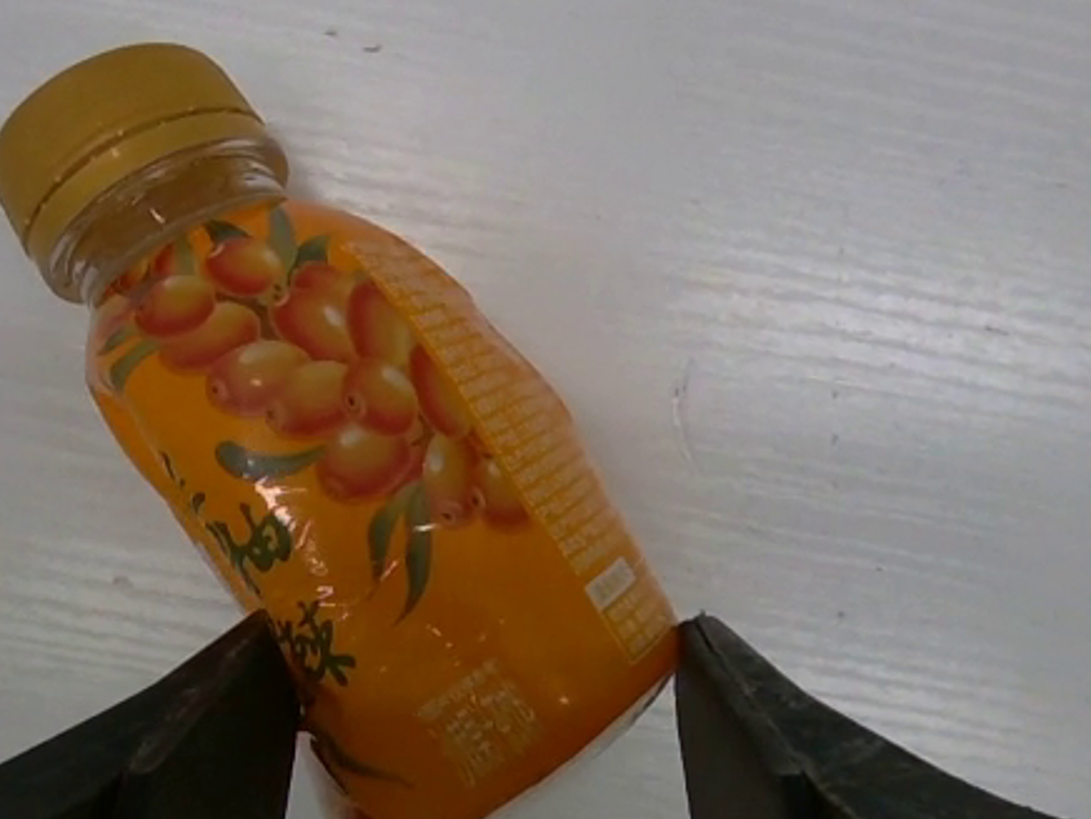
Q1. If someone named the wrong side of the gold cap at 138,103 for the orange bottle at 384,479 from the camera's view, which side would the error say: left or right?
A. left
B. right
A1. A

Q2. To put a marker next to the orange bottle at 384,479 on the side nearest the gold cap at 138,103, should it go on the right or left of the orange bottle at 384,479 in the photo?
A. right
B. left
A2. B

